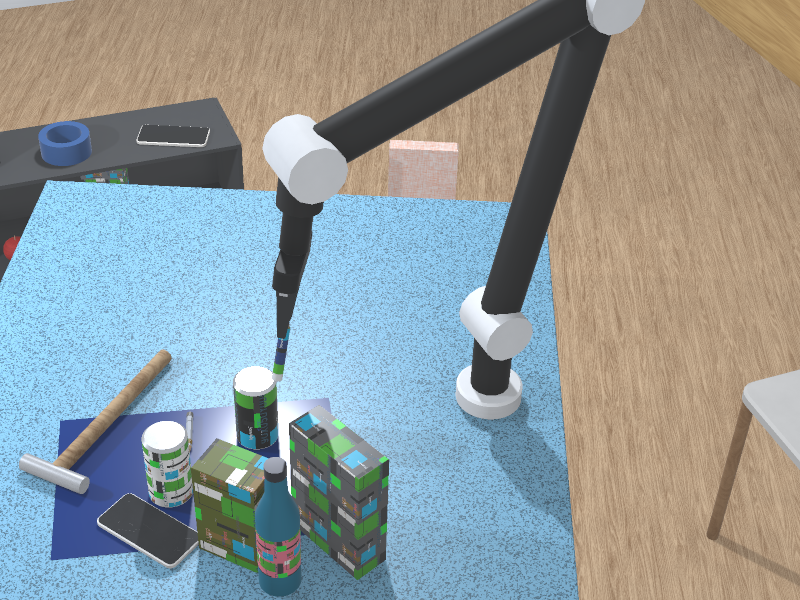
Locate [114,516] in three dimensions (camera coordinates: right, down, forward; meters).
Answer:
(-0.418, 0.317, 1.879)

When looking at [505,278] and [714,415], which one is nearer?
[505,278]

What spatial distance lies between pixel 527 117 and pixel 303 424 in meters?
2.86

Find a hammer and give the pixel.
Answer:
[92,432]

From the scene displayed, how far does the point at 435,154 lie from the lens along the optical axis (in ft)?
10.88

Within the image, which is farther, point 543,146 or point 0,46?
point 0,46

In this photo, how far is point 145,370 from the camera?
2101 millimetres

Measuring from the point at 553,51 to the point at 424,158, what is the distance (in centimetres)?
168.7

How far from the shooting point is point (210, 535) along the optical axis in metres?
1.81

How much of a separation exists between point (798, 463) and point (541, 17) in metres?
1.29

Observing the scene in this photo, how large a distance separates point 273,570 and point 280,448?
0.29 m

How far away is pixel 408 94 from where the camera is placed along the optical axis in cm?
164.2

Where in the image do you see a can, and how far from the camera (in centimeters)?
[255, 407], 194.3 centimeters

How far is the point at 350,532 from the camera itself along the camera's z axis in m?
1.76

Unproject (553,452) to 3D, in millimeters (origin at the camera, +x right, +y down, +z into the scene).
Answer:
(242, 240, 2019)

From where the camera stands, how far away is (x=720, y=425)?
10.769 ft

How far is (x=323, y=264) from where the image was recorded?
7.809 ft

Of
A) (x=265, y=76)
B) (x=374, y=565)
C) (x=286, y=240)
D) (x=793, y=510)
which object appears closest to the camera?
(x=286, y=240)

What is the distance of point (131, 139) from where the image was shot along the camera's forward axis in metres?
2.91
